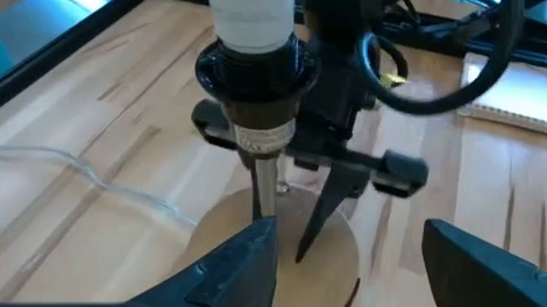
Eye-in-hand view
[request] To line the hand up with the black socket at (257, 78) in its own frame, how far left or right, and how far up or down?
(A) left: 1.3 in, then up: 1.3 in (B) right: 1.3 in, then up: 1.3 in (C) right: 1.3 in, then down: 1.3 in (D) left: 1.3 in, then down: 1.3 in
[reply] (A)
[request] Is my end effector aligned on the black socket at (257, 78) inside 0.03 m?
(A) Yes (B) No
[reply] (B)
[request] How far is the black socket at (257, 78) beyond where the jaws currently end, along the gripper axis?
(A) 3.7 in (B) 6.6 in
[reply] (A)
